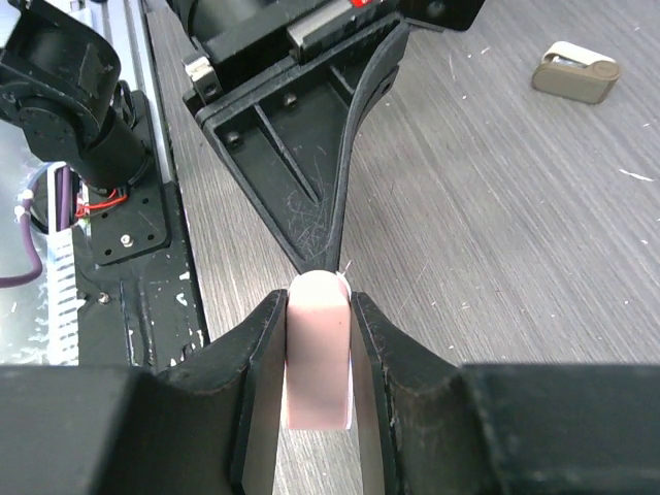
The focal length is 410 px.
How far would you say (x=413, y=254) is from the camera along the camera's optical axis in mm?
328

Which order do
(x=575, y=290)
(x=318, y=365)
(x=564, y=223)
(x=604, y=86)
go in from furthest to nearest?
1. (x=604, y=86)
2. (x=564, y=223)
3. (x=575, y=290)
4. (x=318, y=365)

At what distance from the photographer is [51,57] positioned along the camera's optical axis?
10.49 inches

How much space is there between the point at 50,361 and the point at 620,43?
1.937 feet

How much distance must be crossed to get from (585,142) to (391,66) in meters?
0.255

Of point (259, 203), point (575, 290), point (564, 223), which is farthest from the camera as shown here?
point (564, 223)

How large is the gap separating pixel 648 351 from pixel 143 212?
0.412m

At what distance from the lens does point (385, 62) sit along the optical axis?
0.583 ft

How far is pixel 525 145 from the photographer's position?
1.169 ft

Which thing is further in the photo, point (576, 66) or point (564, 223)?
point (576, 66)

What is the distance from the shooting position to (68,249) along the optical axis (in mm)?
371

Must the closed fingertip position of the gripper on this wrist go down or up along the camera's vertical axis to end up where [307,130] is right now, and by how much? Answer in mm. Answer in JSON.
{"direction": "up", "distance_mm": 71}

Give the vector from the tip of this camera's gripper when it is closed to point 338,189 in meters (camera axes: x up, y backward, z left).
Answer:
(0.045, -0.024, -0.008)

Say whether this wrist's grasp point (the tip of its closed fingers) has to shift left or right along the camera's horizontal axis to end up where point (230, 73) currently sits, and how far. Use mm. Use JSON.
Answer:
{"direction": "left", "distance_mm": 36}

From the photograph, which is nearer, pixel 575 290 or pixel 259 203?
pixel 259 203

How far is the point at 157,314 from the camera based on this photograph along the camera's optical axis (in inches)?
13.15

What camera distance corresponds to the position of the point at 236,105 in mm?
163

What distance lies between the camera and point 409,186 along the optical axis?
1.164 ft

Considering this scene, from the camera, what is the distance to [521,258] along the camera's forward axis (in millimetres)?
315

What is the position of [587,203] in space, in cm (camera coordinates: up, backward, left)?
(3.9, -32.6, -21.4)

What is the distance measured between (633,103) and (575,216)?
0.133 m

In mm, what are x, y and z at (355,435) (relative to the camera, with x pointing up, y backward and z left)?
(-127, -279, -21)

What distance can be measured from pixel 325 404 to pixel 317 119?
11.8 centimetres

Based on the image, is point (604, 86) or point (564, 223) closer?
point (564, 223)

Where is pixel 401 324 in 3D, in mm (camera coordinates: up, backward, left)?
(-55, -306, -58)

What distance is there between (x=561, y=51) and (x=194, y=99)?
35.5 centimetres

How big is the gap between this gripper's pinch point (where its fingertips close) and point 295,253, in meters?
0.029
